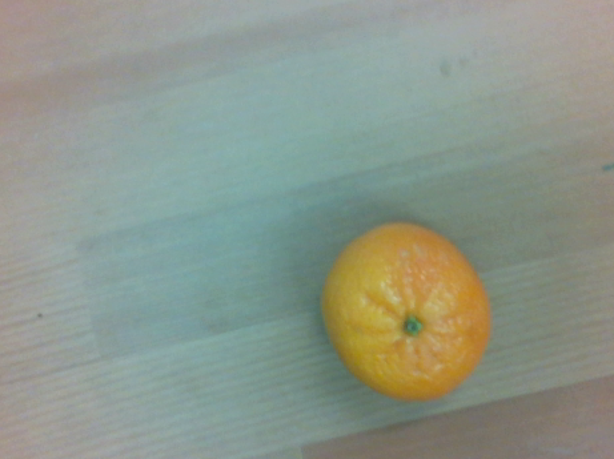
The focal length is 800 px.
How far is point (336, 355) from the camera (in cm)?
24.8
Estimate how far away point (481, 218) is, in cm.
25.0
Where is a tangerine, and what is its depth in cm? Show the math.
Pixel: (406, 310)
Opposite edges: (343, 250), (468, 375)
Span in the image = √((468 − 343)² + (375 − 250)²) = 177 px
Real span ≈ 4.9 cm
Depth = focal length × real span / span in the image = 800 × 4.9 / 177 = 22.1 cm
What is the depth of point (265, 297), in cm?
24.8
